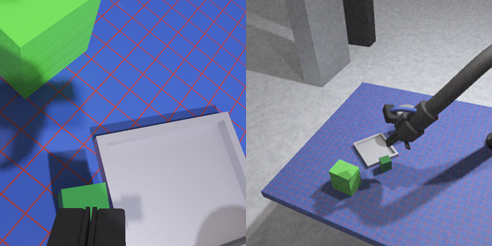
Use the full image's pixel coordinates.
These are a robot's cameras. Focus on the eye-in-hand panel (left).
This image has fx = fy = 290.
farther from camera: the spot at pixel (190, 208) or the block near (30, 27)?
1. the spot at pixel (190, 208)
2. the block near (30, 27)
1
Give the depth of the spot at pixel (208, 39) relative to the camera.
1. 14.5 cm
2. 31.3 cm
2
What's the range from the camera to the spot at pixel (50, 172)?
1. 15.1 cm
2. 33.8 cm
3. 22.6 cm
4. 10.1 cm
3
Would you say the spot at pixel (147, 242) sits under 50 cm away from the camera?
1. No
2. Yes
2
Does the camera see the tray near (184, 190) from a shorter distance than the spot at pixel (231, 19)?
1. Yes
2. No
1
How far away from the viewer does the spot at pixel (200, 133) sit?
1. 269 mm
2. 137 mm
1
